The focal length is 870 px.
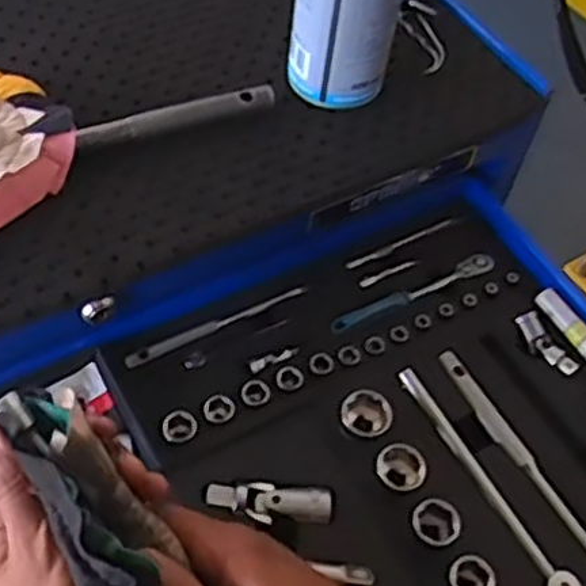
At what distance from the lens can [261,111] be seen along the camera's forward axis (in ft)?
1.787

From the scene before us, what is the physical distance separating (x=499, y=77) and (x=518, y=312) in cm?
15.9

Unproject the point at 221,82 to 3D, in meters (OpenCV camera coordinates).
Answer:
(-0.047, -0.140, 0.567)

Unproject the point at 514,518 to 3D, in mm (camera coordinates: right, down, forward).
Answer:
(126, 128, 513)

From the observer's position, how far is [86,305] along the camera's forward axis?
48.6 centimetres

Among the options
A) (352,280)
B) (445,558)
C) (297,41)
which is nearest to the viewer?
(445,558)

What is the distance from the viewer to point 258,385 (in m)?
0.531

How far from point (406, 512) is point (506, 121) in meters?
0.264

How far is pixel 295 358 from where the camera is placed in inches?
21.52

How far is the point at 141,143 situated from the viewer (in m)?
0.524

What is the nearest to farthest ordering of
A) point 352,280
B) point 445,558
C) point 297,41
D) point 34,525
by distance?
point 34,525, point 445,558, point 297,41, point 352,280

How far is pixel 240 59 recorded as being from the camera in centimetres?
57.8

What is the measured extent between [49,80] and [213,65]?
10.9cm

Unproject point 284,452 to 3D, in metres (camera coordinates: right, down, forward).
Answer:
(-0.006, 0.092, 0.515)

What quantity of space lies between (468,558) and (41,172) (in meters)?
0.317

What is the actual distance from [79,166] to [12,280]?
0.082 meters

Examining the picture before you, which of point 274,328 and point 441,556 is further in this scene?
point 274,328

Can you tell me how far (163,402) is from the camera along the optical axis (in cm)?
51.8

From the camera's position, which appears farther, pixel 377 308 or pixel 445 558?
pixel 377 308

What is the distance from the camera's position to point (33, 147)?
492 mm

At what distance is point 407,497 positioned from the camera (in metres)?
0.500

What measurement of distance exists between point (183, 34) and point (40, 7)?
10.2 centimetres

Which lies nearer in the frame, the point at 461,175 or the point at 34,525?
the point at 34,525
